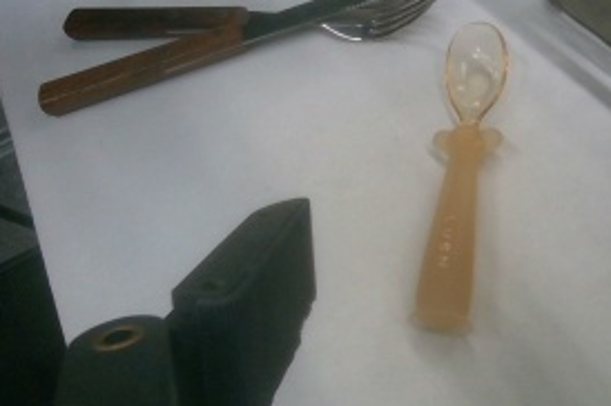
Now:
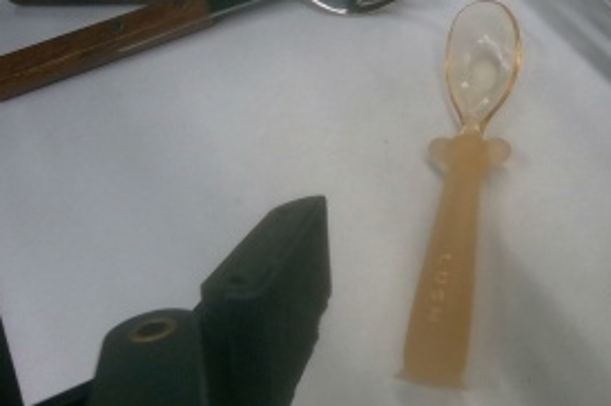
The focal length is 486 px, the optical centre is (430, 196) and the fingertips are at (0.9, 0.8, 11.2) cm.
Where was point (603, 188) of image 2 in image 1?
[583, 169]
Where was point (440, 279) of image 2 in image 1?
[446, 235]
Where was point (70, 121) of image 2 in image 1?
[119, 130]
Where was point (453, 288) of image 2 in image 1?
[457, 244]
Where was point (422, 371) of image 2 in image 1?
[432, 313]
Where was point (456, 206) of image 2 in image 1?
[457, 181]
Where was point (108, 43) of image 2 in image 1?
[156, 65]
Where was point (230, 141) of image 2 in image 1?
[261, 142]
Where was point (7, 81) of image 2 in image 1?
[66, 97]
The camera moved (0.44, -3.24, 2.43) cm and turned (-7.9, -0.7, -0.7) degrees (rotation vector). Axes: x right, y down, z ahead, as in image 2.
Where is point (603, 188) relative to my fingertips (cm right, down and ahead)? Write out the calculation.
Match in image 1: (583, 169)
Lens distortion: small
With the camera's turn undone = (583, 169) rotated by (7.9, 0.7, 0.7) degrees = (593, 103)
Parallax in y = 103 − 188 = -85 px
Pixels from centre = 103 − 196 = -93 px
Depth = (focal length × move down − pixels from centre × move ahead) / parallax = (486 × (-3.24) − (-93) × 2.43) / (-85) = (-1574.64 − (-225.99)) / (-85) = -1348.65 / (-85) = 15.9 cm
Right of the camera = (x − centre x) × depth / focal length = (603 − 430) × 15.9 / 486 = 5.7 cm
Down from the camera = (y − centre y) × depth / focal length = (188 − 196) × 15.9 / 486 = -0.3 cm
Offset = (right, down, depth) − fingertips = (5.7, -0.3, 15.9) − (0.9, 0.8, 11.2) = (4.8, -1.1, 4.7) cm
Between the fingers? no
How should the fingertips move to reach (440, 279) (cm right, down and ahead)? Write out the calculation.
Match in image 1: (446, 235)
Lens distortion: small
With the camera's turn undone = (446, 235) rotated by (7.9, 0.7, 0.7) degrees = (452, 168)
Parallax in y = 168 − 279 = -111 px
Pixels from centre = 168 − 196 = -28 px
Depth = (focal length × move down − pixels from centre × move ahead) / parallax = (486 × (-3.24) − (-28) × 2.43) / (-111) = (-1574.64 − (-68.04)) / (-111) = -1506.6 / (-111) = 13.6 cm
Right of the camera = (x − centre x) × depth / focal length = (440 − 430) × 13.6 / 486 = 0.3 cm
Down from the camera = (y − centre y) × depth / focal length = (279 − 196) × 13.6 / 486 = 2.3 cm
Offset = (right, down, depth) − fingertips = (0.3, 2.3, 13.6) − (0.9, 0.8, 11.2) = (-0.6, 1.5, 2.4) cm
Between the fingers? no
